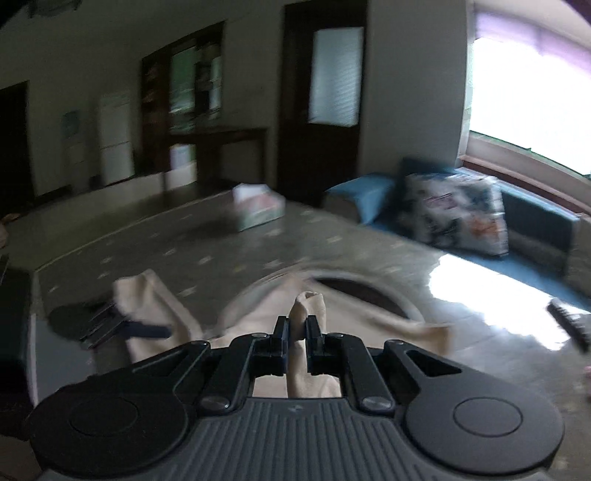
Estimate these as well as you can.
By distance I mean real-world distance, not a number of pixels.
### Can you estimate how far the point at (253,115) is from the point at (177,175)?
roughly 1.90 m

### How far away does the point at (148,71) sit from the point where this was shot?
roughly 3.25 m

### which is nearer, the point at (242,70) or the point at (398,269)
the point at (398,269)

